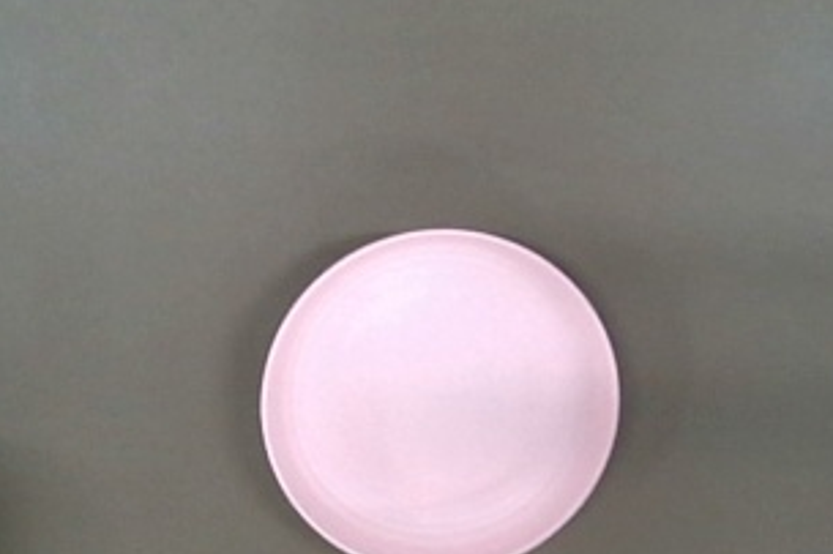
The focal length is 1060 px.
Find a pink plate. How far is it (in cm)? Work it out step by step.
Position in the image: (438, 397)
Edges: (260, 402), (618, 402)
Apparent size = 618 − 260 = 358 px
Real size ≈ 20.2 cm
Depth = focal length × real size ÷ apparent size = 1060 × 20.2 ÷ 358 = 59.8 cm
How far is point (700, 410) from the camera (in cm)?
63.4
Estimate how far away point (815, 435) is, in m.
0.643
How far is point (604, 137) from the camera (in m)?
0.604
